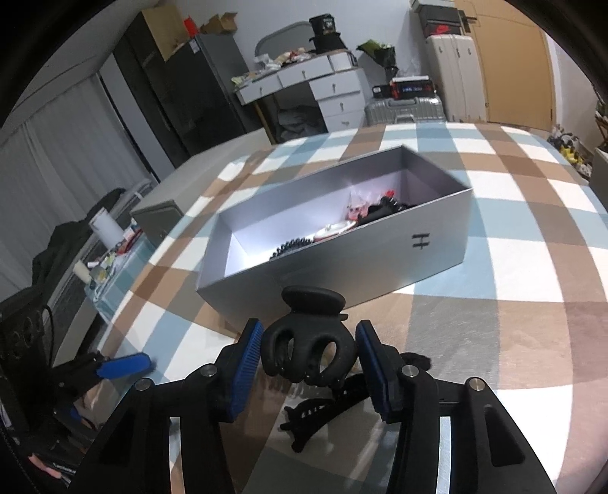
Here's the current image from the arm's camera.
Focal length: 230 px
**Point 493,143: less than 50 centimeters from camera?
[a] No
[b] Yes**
[b] Yes

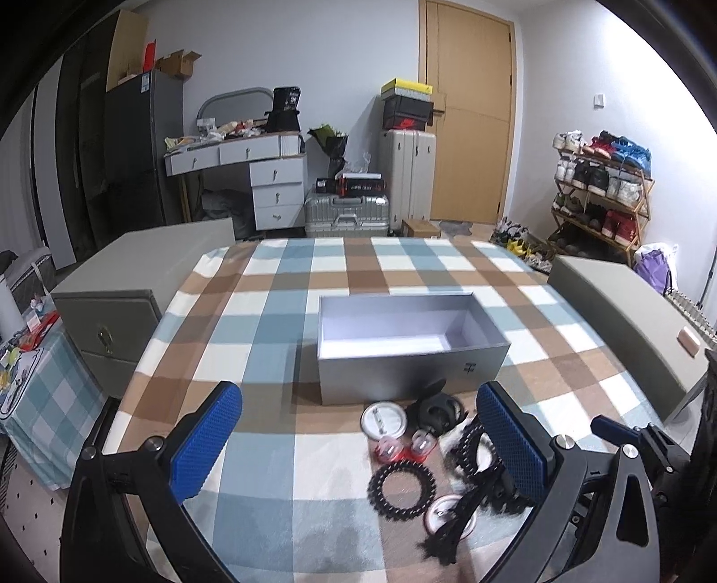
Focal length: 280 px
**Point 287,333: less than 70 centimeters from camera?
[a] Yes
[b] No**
[a] Yes

